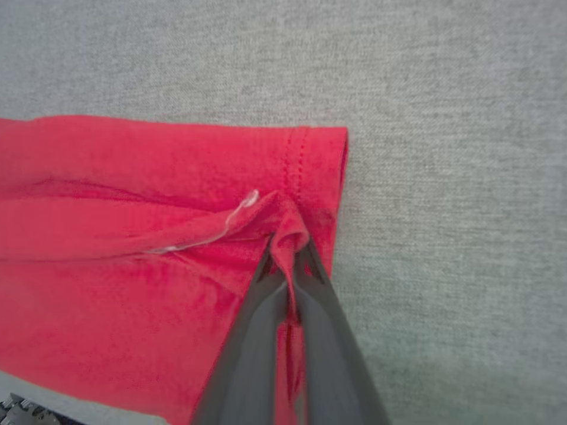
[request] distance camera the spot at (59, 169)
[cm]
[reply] 12.7 cm.
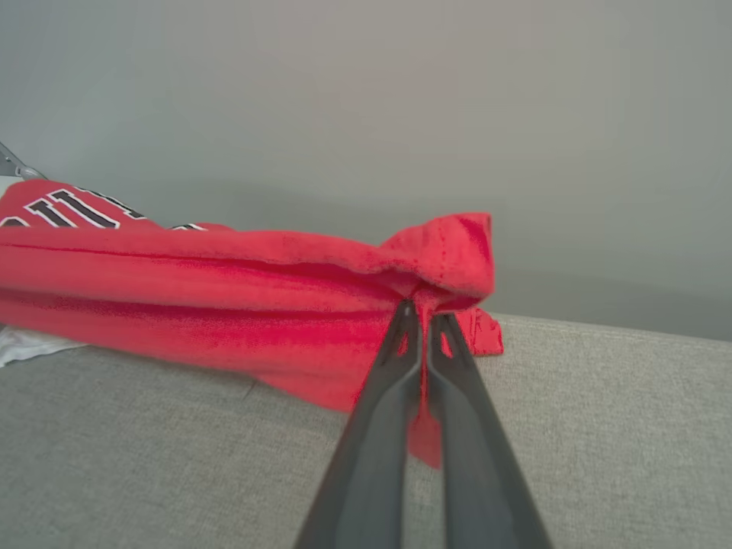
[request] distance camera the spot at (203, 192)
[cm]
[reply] 47.4 cm.
